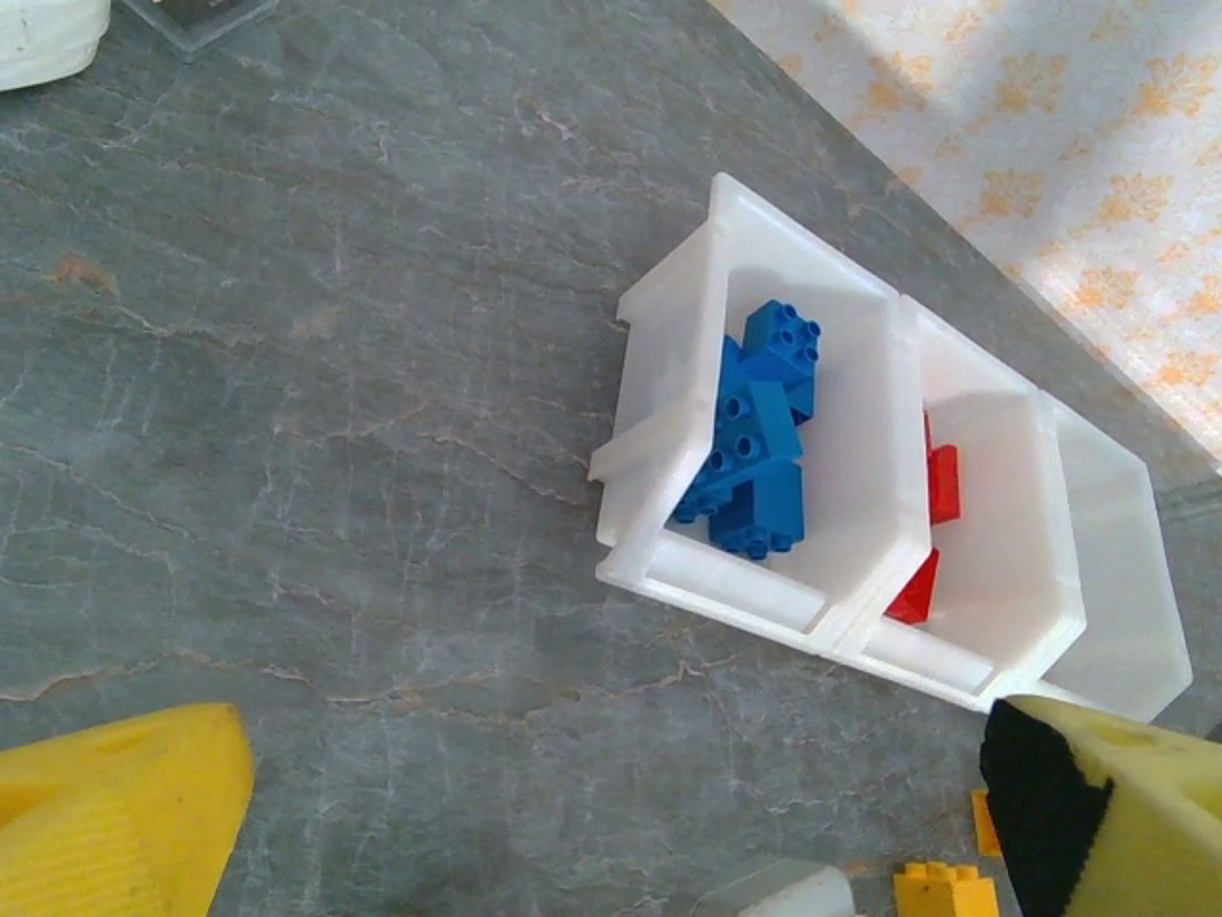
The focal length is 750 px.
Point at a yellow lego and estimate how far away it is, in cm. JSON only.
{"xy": [930, 889], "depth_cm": 33.9}
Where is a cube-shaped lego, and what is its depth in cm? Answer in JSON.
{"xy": [757, 524], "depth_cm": 33.5}
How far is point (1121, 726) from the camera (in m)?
0.08
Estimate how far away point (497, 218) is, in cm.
35.7
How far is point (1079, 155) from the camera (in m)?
0.59
